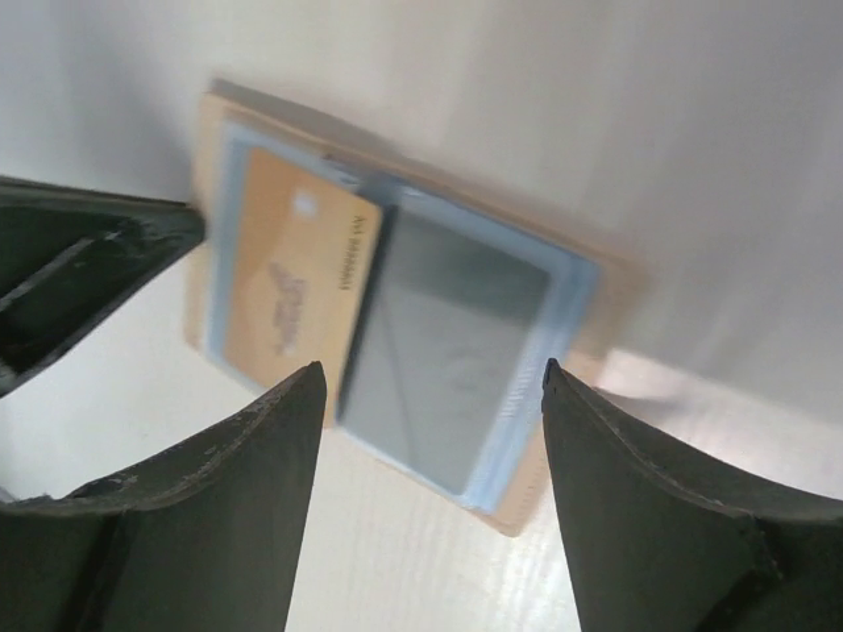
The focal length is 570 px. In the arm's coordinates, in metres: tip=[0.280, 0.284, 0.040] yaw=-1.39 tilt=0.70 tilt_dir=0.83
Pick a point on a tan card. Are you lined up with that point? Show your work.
Tan card: pixel (307, 223)
Going straight down, the gripper lands at: (483, 335)
Offset right in the picture ~ -0.057 m
Offset up in the picture ~ 0.033 m
Picture right, in the arm's axes = (cos(yaw), sin(yaw)) = (cos(-1.39), sin(-1.39)) = (0.180, -0.984)
Picture up, in the arm's axes = (-sin(yaw), cos(yaw)) = (0.984, 0.180)
Move = offset right * picture right + offset up * picture up = -0.057 * (0.180, -0.984) + 0.033 * (0.984, 0.180) = (0.022, 0.062) m
Goal = tip + move = (0.280, 0.284) + (0.022, 0.062) = (0.302, 0.346) m
Distance to move = sqrt(0.022**2 + 0.062**2) = 0.066 m
Lined up (within 0.02 m)? 0.066 >= 0.02, so no
